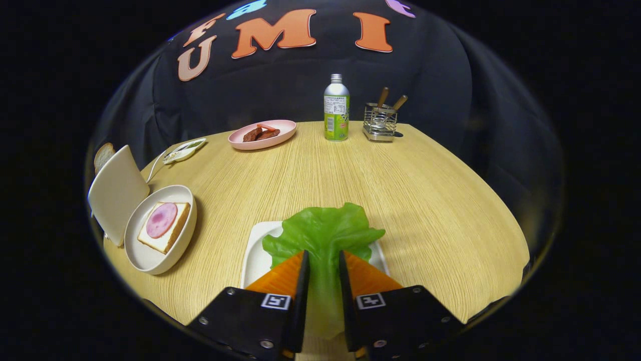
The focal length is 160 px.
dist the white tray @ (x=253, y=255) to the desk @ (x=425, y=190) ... 28.3 centimeters
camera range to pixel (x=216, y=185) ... 27.0 centimeters
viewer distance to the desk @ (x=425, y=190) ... 25.0 centimeters
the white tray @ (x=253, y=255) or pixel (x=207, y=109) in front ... the white tray @ (x=253, y=255)
